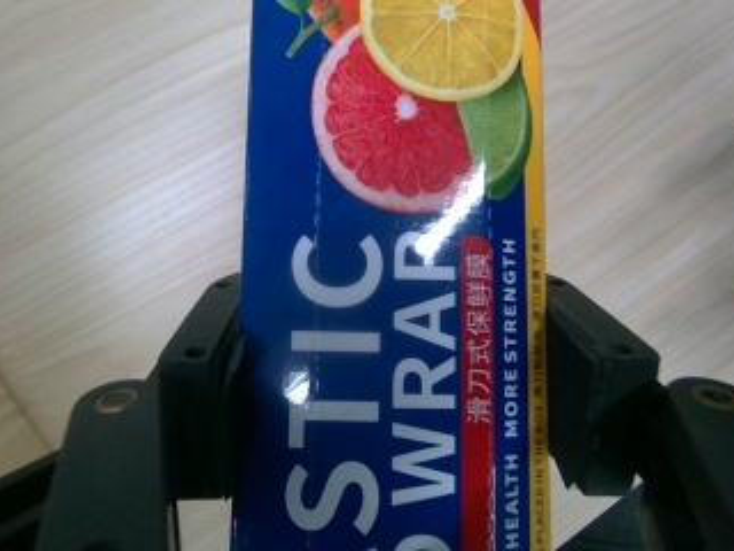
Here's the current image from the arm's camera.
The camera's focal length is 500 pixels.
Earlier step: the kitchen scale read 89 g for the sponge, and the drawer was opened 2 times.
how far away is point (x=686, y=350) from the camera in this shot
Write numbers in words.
three hundred forty-two millimetres
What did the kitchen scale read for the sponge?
The scale read 89 g for the sponge.
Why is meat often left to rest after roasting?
So it keeps more of its juices
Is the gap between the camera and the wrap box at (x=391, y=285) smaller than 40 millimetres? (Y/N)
N
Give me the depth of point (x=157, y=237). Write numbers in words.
two hundred fifty-three millimetres
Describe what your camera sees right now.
A blue plastic wrap box sits between my two black gripper jaws. It has large white lettering, a red strip with Chinese characters, and pictures of cut citrus fruit. Behind it is a pale surface with a wood-grain pattern.
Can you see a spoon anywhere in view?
No, there's no spoon.
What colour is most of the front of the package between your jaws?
Dark blue
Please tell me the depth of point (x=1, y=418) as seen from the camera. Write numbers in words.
two hundred fifteen millimetres
